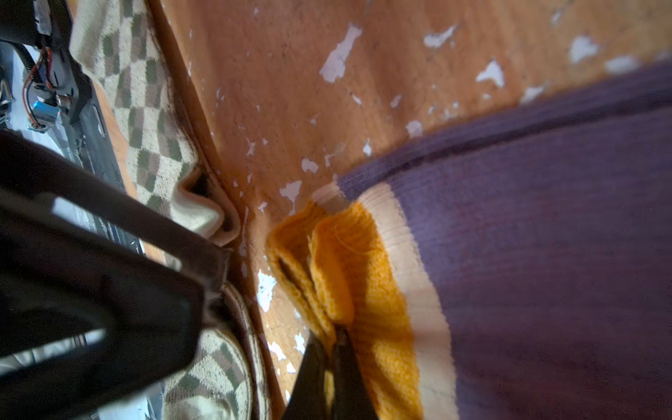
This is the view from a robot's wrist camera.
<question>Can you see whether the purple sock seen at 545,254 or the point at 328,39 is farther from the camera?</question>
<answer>The point at 328,39.</answer>
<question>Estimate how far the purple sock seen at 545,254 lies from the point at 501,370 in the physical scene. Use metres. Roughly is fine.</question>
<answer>0.04 metres.</answer>
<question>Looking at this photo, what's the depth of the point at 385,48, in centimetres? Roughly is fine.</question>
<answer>8 centimetres.</answer>
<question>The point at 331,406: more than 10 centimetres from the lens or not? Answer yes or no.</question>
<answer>No.</answer>
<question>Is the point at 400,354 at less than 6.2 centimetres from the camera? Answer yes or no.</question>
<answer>No.</answer>
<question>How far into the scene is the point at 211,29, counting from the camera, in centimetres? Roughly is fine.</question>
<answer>12 centimetres.</answer>
